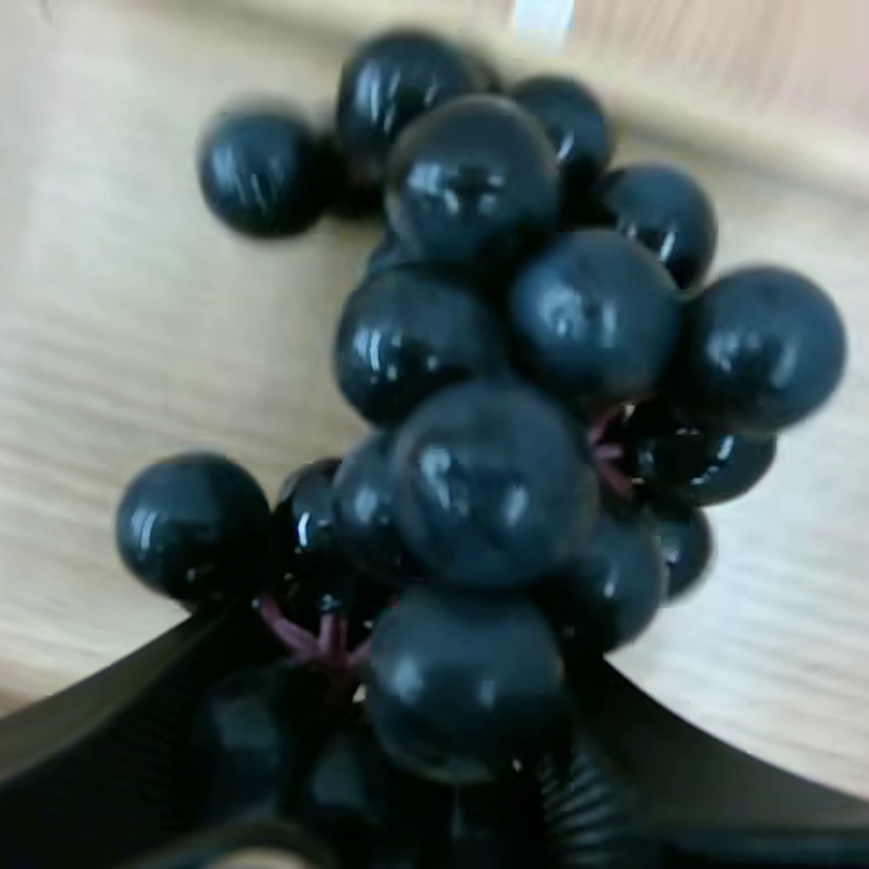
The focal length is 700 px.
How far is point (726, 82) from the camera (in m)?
0.143
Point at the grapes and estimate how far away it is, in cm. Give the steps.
Position in the image: (495, 419)
Edges: (463, 382), (522, 586)
Apparent size = √((522 − 463)² + (586 − 382)²) = 212 px
Actual size ≈ 2.7 cm
Distance = focal length × actual size / apparent size = 700 × 2.7 / 212 = 8.9 cm
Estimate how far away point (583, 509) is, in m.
0.089
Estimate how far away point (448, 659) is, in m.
0.084
